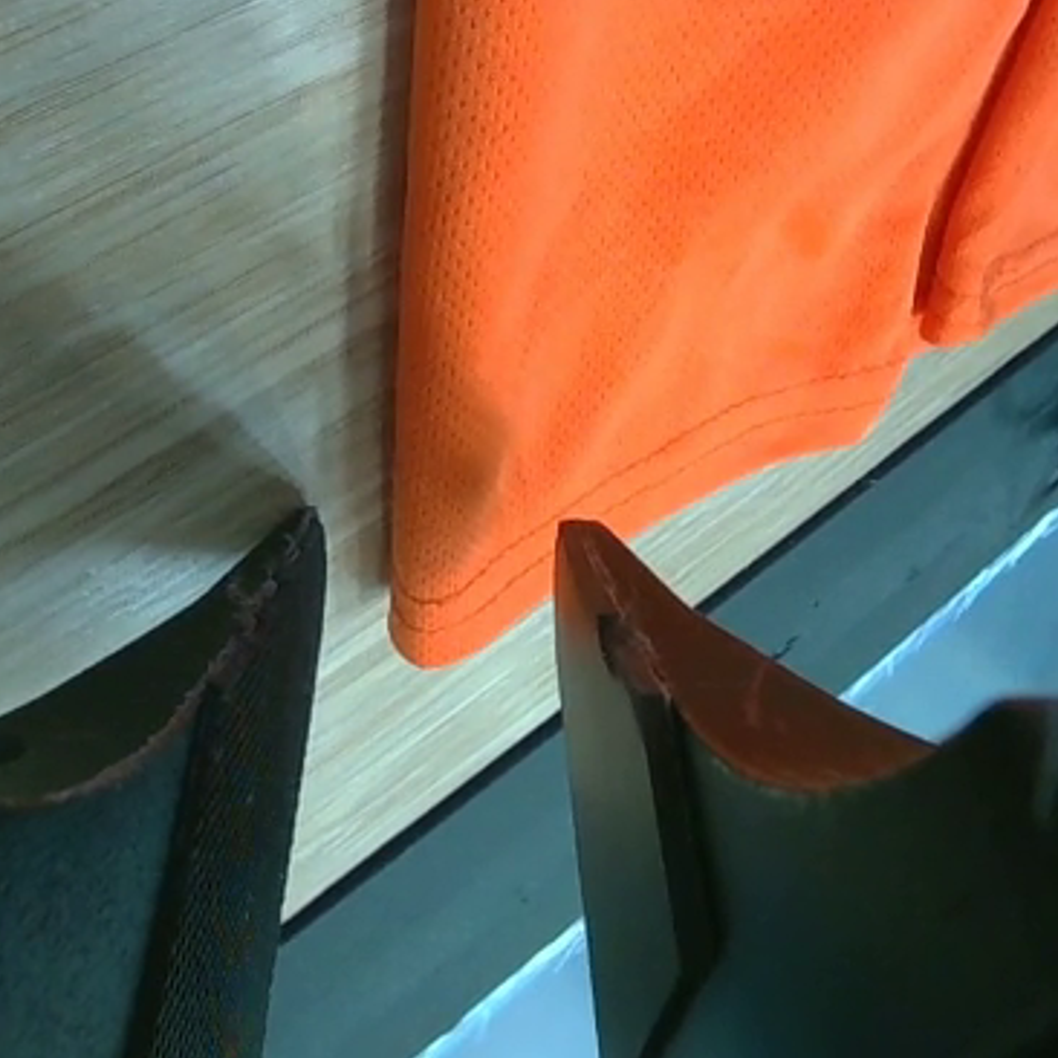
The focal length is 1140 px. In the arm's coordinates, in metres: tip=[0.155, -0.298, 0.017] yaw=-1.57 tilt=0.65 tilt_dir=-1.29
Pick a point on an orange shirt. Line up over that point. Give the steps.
Orange shirt: at (695, 125)
Where the gripper would land: (424, 516)
Error right in the image ≈ 0.045 m
Error up in the image ≈ 0.042 m
Image right, in the arm's axes = (cos(yaw), sin(yaw)) = (cos(-1.57), sin(-1.57)) = (0.001, -1.000)
Image up, in the arm's axes = (-sin(yaw), cos(yaw)) = (1.000, 0.001)
Move = error right × image right + error up × image up = 0.045 × (0.001, -1.000) + 0.042 × (1.000, 0.001) = (0.042, -0.045) m
Target = tip + move = (0.155, -0.298) + (0.042, -0.045) = (0.197, -0.343) m
Length of the move = √(0.042² + (-0.045)²) = 0.062 m
Lined up to begin with (within 0.02 m)? 0.062 ≥ 0.02, so no
